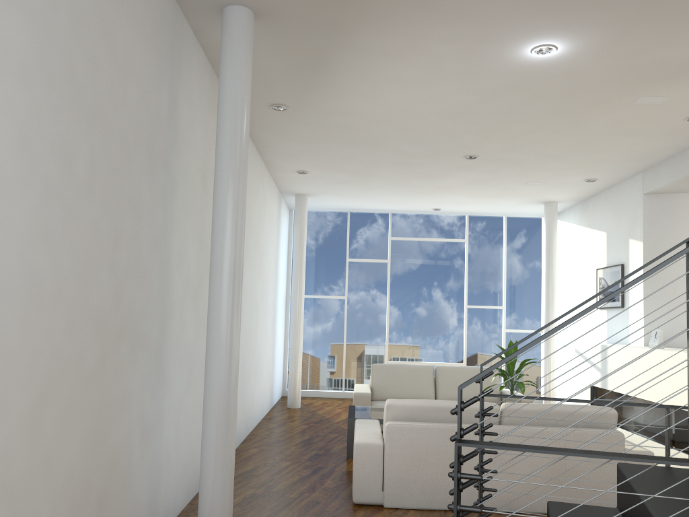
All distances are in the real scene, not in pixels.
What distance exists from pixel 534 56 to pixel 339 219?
4.84 metres

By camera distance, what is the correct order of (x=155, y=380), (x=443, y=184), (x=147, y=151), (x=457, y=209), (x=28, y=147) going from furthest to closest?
(x=457, y=209), (x=443, y=184), (x=155, y=380), (x=147, y=151), (x=28, y=147)

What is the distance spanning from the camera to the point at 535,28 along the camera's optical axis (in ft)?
9.31

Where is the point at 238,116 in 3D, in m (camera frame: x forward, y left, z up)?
(2.68, 0.48, 0.71)

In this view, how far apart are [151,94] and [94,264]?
849 millimetres

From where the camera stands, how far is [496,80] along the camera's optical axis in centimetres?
345

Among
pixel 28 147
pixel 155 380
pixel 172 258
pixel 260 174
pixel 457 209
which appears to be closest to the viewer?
pixel 28 147

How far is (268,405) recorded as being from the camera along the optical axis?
626cm

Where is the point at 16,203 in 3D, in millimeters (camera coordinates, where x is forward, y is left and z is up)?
(1460, 803, 172)

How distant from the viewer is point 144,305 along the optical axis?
94.1 inches

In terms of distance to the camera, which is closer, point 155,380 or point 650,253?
point 155,380

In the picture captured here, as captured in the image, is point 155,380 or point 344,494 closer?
point 155,380

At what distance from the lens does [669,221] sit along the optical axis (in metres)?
5.27

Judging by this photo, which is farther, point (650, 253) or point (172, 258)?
point (650, 253)

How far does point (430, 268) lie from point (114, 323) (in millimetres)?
6006

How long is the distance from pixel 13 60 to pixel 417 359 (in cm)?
670

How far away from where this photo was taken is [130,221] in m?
2.21

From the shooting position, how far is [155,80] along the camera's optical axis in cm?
244

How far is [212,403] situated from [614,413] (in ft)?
7.07

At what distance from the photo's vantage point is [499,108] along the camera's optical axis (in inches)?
154

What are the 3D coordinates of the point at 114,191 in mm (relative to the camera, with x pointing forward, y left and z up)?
(2059, 793, 285)

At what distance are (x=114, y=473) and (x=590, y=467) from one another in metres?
2.39

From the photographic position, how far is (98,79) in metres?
1.90
